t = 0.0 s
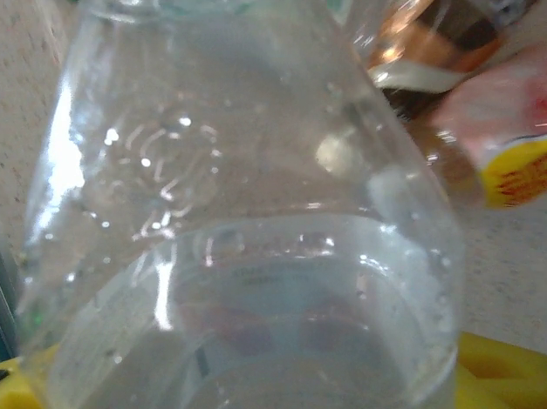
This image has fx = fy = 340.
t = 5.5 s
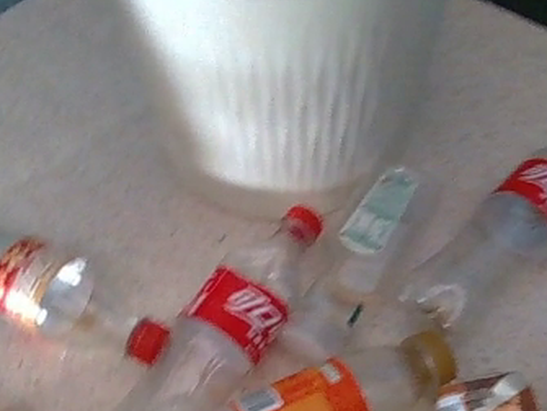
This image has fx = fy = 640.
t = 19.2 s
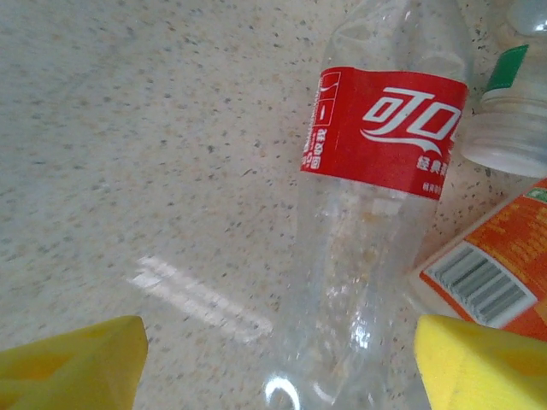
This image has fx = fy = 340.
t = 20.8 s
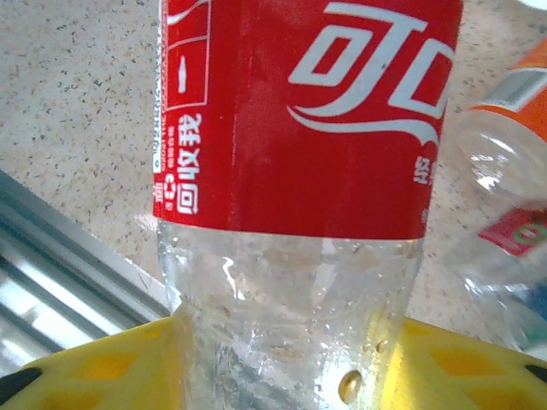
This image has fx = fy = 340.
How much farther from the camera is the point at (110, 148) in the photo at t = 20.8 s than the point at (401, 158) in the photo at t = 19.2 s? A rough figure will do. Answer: 3 inches
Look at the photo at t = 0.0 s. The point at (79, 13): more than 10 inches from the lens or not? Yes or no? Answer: no
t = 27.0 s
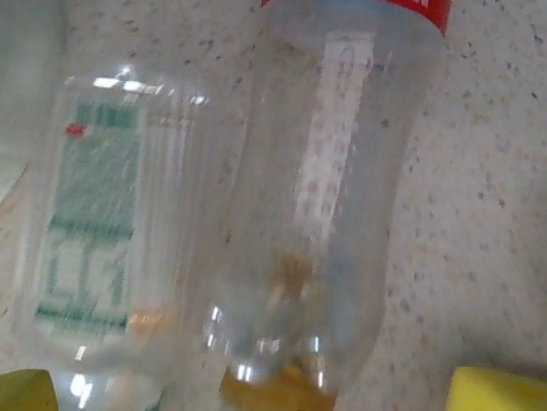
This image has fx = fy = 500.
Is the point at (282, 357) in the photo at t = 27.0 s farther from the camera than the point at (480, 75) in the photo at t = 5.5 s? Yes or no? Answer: no
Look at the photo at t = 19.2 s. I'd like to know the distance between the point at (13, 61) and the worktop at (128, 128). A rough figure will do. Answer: 3 inches
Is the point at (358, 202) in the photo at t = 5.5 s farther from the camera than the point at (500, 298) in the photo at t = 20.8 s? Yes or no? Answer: yes
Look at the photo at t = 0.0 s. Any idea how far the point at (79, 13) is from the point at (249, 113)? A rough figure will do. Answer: 4 inches
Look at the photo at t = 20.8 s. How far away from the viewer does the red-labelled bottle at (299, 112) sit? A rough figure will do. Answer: 2 inches
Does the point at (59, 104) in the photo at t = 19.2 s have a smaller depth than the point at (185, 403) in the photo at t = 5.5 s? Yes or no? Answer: yes
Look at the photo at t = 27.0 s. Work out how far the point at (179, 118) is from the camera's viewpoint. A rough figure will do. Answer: 6 inches
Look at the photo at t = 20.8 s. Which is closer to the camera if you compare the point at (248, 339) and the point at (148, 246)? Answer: the point at (248, 339)
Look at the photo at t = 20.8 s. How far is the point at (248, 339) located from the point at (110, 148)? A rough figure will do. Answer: 8 inches
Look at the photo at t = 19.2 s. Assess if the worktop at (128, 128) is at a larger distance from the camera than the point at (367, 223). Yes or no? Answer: yes
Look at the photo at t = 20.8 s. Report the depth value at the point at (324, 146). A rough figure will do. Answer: 2 inches
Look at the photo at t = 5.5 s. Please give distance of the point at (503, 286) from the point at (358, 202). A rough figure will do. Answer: 5 inches
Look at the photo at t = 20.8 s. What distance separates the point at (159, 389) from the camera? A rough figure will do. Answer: 3 inches
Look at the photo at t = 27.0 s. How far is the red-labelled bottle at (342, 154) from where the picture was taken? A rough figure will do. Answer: 6 inches
